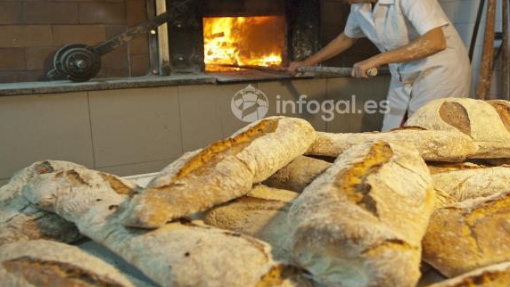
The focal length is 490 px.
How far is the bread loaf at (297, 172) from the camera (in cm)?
129.7
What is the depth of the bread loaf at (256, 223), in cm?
106.6
